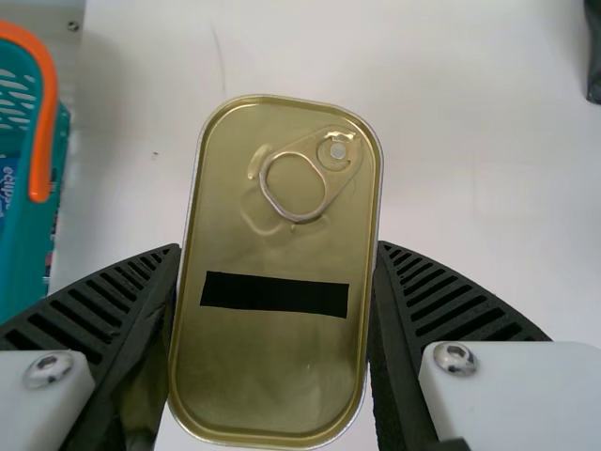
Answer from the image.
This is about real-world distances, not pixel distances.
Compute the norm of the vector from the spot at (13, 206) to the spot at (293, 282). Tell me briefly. The distance is about 211 millimeters.
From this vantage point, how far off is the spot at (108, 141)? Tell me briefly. Estimated at 302 millimeters.
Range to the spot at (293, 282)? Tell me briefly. About 113 millimeters.
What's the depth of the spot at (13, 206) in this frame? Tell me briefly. 225 millimeters from the camera.
